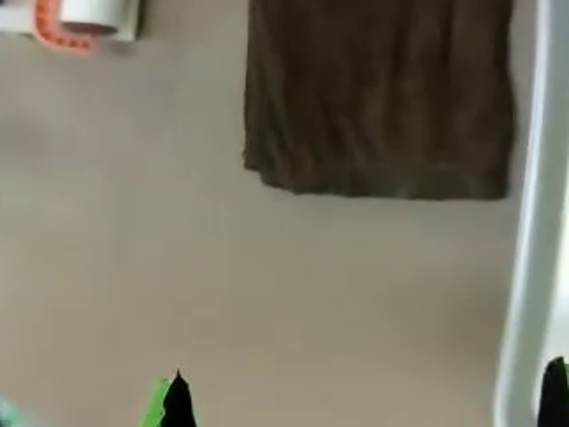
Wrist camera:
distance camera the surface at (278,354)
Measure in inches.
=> 15.5
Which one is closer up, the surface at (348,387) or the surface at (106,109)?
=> surface at (348,387)
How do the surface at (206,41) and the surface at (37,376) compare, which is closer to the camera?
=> surface at (206,41)
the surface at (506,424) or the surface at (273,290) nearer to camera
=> surface at (506,424)
